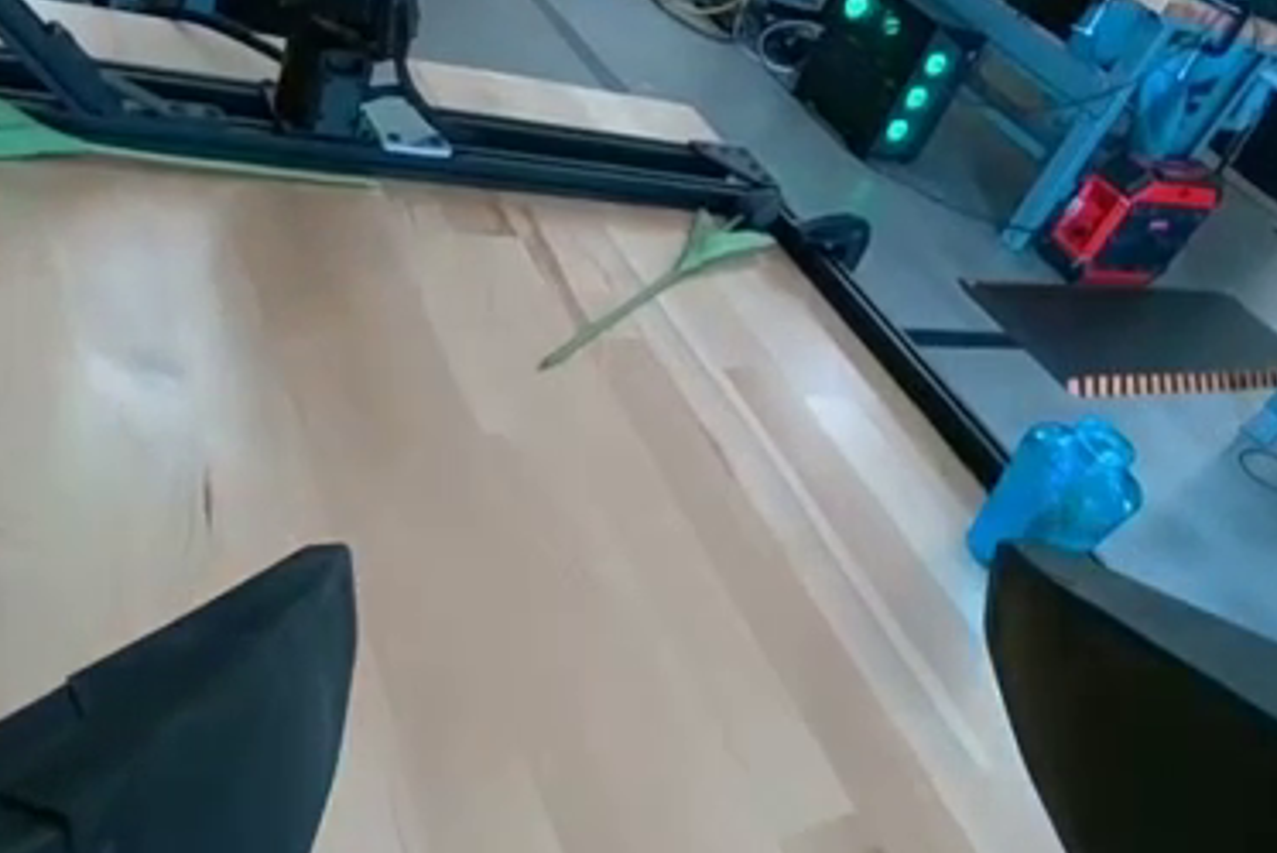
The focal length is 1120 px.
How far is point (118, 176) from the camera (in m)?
0.658
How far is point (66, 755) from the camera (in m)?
0.063
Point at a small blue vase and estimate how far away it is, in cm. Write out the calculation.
Position in the image: (1063, 488)
Opposite edges: (988, 497), (1137, 478)
Size in the image = sqrt((1137 - 988)^2 + (497 - 478)^2) = 150 px
Actual size: about 8.0 cm
Distance = focal length * actual size / size in the image = 1120 * 8.0 / 150 = 59.7 cm
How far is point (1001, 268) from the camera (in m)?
3.365
